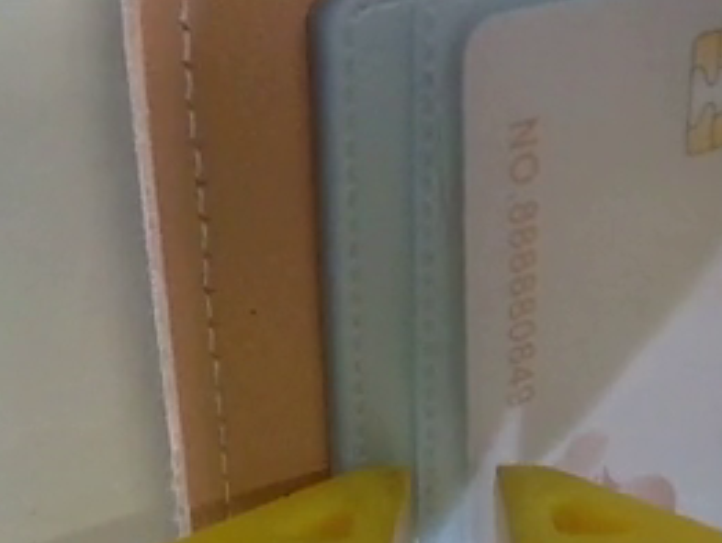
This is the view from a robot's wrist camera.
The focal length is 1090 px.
The camera is separated from the white credit card at x=682, y=232 by 98 mm.
The front-to-back separation from the point at x=180, y=39 back to the point at x=580, y=312 is 22 mm.
The distance from the point at x=373, y=224 to the white credit card at x=682, y=232 is 32 mm.
